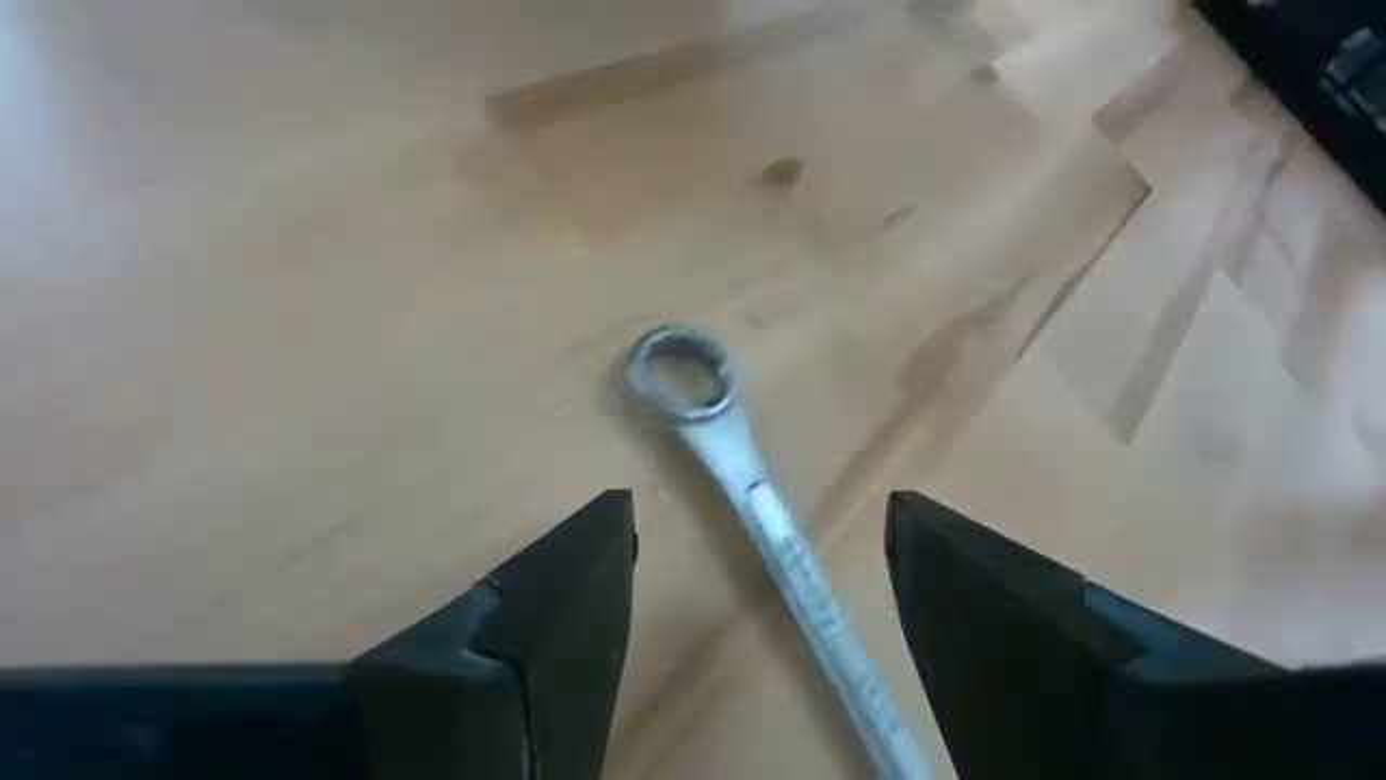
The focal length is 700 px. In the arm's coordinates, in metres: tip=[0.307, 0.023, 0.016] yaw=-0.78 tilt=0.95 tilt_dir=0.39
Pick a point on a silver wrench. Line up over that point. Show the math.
Silver wrench: pixel (763, 516)
Going straight down, the gripper lands at: (677, 564)
Offset right in the picture ≈ 0.016 m
Offset up in the picture ≈ 0.010 m
Picture right, in the arm's axes = (cos(yaw), sin(yaw)) = (cos(-0.78), sin(-0.78)) = (0.711, -0.703)
Picture up, in the arm's axes = (-sin(yaw), cos(yaw)) = (0.703, 0.711)
Move = offset right × picture right + offset up × picture up = 0.016 × (0.711, -0.703) + 0.010 × (0.703, 0.711) = (0.018, -0.004) m
Target = tip + move = (0.307, 0.023) + (0.018, -0.004) = (0.325, 0.019) m
Distance to move = √(0.018² + (-0.004)²) = 0.018 m
Already lined up (within 0.02 m)? 0.018 < 0.02, so yes
